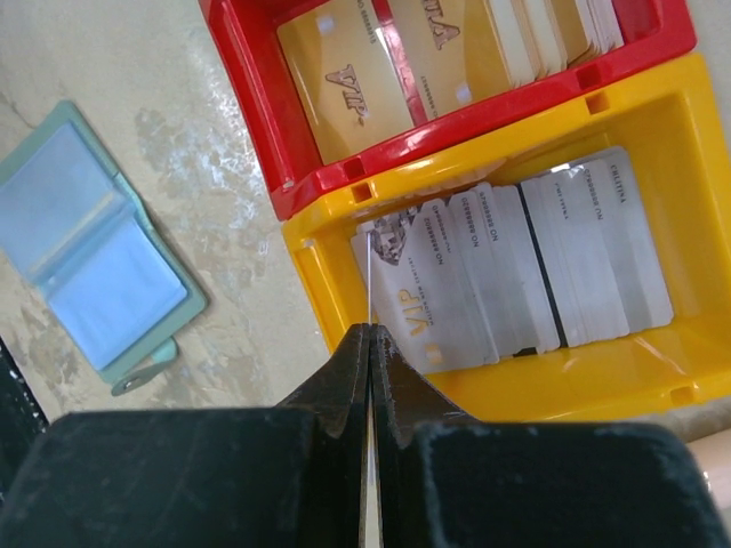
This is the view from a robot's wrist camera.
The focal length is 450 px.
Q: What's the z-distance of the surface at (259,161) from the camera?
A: 22.7 centimeters
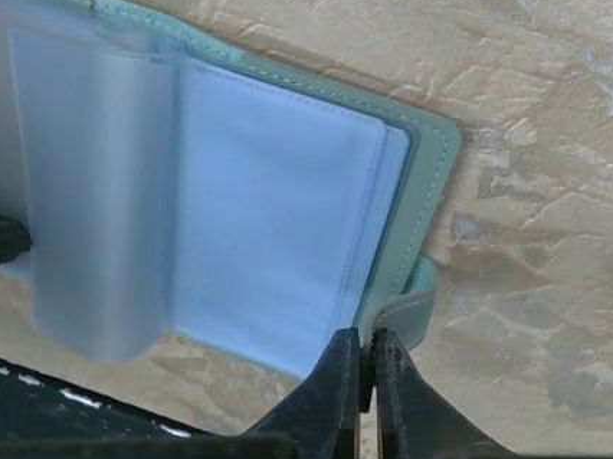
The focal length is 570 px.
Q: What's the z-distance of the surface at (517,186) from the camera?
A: 14.5 centimeters
